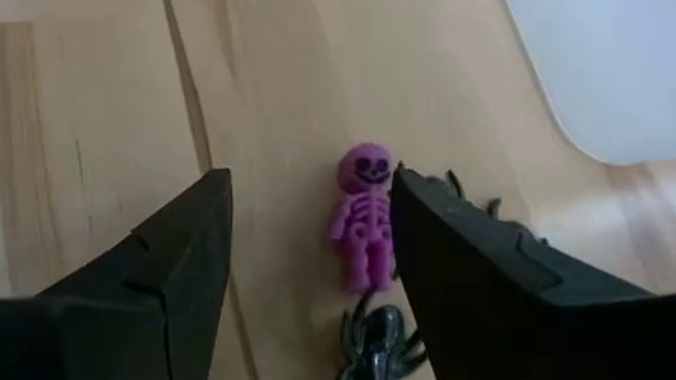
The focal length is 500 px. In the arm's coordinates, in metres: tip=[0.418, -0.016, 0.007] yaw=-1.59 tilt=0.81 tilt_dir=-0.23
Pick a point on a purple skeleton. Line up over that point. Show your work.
Purple skeleton: pixel (362, 216)
Spot straight below the gripper: (304, 215)
Gap right in the picture ≈ 0.012 m
Gap up in the picture ≈ -0.002 m
Picture right, in the arm's axes = (cos(yaw), sin(yaw)) = (cos(-1.59), sin(-1.59)) = (-0.019, -1.000)
Picture up, in the arm's axes = (-sin(yaw), cos(yaw)) = (1.000, -0.019)
Move = gap right × picture right + gap up × picture up = 0.012 × (-0.019, -1.000) + (-0.002) × (1.000, -0.019) = (-0.002, -0.012) m
Goal = tip + move = (0.418, -0.016) + (-0.002, -0.012) = (0.416, -0.028) m
Length of the move = √((-0.002)² + (-0.012)²) = 0.012 m
Lined up before the move (within 0.02 m)? 0.012 < 0.02, so yes
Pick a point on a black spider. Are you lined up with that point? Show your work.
Black spider: pixel (377, 338)
Spot straight below the gripper: (304, 215)
Gap right in the picture ≈ 0.017 m
Gap up in the picture ≈ -0.028 m
Picture right, in the arm's axes = (cos(yaw), sin(yaw)) = (cos(-1.59), sin(-1.59)) = (-0.019, -1.000)
Picture up, in the arm's axes = (-sin(yaw), cos(yaw)) = (1.000, -0.019)
Move = gap right × picture right + gap up × picture up = 0.017 × (-0.019, -1.000) + (-0.028) × (1.000, -0.019) = (-0.028, -0.016) m
Goal = tip + move = (0.418, -0.016) + (-0.028, -0.016) = (0.390, -0.032) m
Length of the move = √((-0.028)² + (-0.016)²) = 0.032 m
Lined up (within 0.02 m)? 0.032 ≥ 0.02, so no
